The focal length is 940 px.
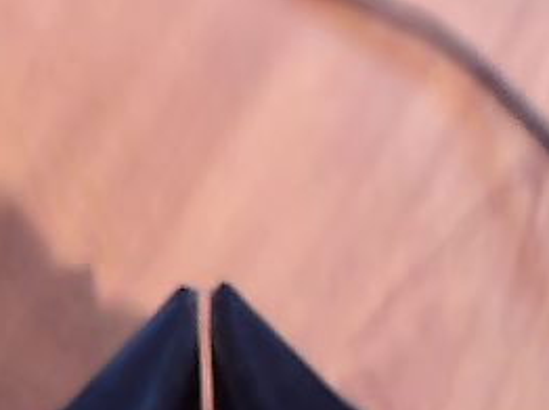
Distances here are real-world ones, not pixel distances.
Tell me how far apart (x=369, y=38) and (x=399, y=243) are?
0.068 metres

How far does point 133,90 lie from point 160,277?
59mm

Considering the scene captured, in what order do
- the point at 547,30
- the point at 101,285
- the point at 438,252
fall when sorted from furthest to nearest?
the point at 547,30 > the point at 438,252 > the point at 101,285

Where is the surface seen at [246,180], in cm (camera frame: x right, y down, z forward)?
(-0.8, -0.7, 27.9)

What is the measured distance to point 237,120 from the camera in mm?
285

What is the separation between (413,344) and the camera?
0.892ft

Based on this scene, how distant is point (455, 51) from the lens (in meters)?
0.306

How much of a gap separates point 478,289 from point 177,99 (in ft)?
0.339

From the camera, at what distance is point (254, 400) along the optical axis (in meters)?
0.099

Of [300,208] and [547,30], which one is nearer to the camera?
[300,208]

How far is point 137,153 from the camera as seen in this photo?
0.276 meters

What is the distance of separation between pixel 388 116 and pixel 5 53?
119mm

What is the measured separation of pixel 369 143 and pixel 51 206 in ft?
0.318

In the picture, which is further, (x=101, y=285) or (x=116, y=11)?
(x=116, y=11)

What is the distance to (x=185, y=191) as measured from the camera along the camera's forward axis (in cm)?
27.5

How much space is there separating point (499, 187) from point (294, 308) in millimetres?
74

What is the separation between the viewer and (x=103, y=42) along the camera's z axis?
0.287 metres

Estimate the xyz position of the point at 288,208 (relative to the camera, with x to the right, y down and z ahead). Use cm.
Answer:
(0.4, 0.1, 27.9)

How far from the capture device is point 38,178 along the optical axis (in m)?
0.269

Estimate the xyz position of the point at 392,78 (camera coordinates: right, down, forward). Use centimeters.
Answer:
(3.7, -4.0, 29.9)

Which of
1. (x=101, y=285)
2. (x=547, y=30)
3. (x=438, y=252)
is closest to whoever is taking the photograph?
(x=101, y=285)

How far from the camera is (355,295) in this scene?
0.273 m

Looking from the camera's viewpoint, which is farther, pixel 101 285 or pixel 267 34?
pixel 267 34
